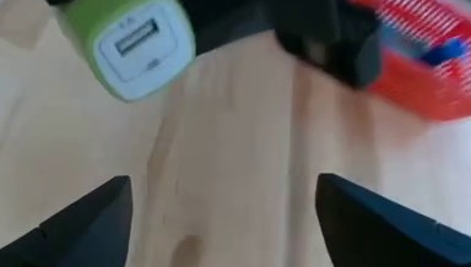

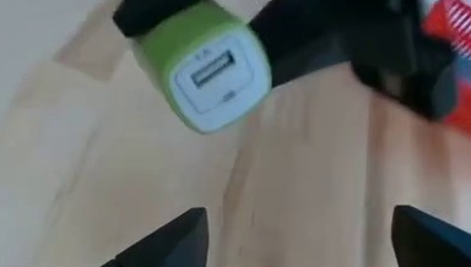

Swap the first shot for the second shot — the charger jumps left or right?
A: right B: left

A

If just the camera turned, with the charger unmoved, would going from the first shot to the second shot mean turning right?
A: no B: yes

A

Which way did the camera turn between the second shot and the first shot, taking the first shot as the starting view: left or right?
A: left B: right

A

